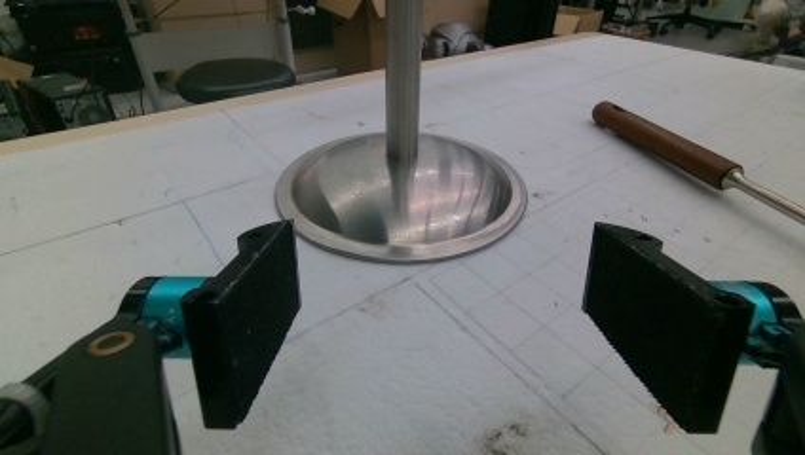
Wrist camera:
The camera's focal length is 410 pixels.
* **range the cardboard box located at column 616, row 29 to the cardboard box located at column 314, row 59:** 253 cm
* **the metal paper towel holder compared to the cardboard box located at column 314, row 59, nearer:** The metal paper towel holder
